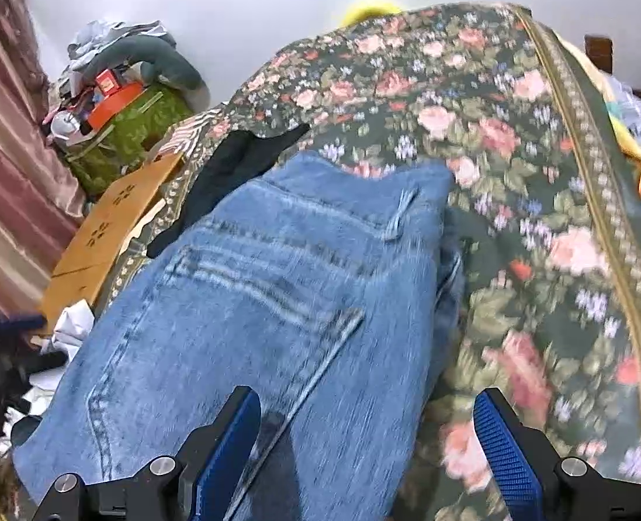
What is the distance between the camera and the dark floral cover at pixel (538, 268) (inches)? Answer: 10.1in.
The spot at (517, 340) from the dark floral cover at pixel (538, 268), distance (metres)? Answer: 0.099m.
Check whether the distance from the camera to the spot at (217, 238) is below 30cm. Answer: Yes.
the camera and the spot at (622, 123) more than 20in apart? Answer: No.
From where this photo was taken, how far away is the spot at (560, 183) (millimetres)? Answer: 306mm.
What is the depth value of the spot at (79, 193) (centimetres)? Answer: 159.3cm.
